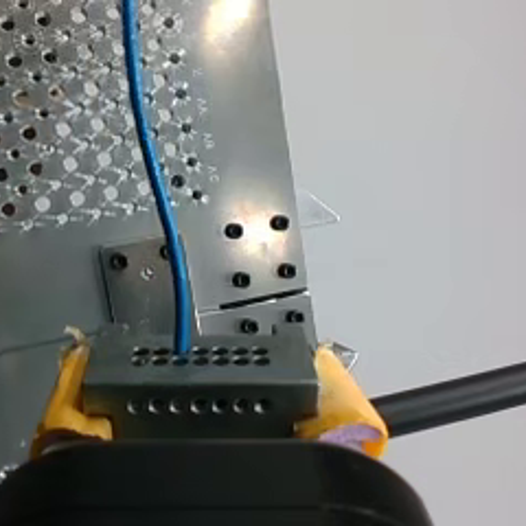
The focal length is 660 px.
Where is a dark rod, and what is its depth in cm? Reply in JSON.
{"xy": [511, 384], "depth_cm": 48.0}
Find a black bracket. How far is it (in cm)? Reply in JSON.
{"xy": [145, 281], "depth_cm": 38.7}
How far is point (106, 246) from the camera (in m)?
0.385
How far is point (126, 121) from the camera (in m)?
0.382
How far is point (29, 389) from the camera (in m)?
0.384
